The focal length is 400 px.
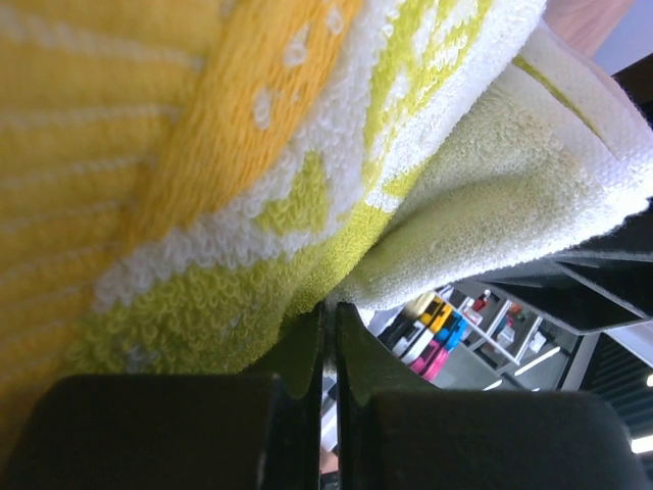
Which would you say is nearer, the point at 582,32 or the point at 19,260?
the point at 19,260

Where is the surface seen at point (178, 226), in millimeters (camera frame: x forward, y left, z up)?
(66, 26, 4)

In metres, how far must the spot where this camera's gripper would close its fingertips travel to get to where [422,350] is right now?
4.123

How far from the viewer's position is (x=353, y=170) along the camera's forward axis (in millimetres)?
92

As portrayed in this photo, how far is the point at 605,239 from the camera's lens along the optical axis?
0.122 m

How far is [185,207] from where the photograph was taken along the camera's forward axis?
0.065 m

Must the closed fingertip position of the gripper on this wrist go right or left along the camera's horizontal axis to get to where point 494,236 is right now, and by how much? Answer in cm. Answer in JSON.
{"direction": "right", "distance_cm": 4.7}

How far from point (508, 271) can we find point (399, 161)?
66 millimetres

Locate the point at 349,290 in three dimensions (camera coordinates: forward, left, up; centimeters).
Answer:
(13.0, -0.5, -1.4)

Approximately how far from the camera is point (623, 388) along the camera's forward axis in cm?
324.1

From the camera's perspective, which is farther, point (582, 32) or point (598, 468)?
point (582, 32)

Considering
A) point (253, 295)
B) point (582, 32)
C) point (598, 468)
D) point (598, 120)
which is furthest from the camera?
point (582, 32)

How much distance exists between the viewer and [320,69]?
2.78 inches

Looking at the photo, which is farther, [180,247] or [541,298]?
[541,298]

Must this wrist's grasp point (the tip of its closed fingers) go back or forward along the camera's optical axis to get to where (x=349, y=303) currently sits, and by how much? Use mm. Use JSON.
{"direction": "back", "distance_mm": 19}

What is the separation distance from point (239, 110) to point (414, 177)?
71 millimetres

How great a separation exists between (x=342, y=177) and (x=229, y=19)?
1.72 inches

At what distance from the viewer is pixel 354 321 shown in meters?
0.110

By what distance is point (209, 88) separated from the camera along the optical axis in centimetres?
5.6

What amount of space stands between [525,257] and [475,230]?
2.1 cm

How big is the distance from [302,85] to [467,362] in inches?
167.16

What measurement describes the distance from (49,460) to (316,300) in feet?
0.303

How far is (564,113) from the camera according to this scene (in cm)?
10.8

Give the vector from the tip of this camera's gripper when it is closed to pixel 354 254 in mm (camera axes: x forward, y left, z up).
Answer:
(-28, -8, 18)

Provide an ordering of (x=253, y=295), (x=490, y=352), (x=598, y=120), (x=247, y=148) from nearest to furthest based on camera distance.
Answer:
(x=247, y=148), (x=253, y=295), (x=598, y=120), (x=490, y=352)

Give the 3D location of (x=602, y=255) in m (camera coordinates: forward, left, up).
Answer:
(0.126, -0.086, -0.002)

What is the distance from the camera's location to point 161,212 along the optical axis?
0.204 ft
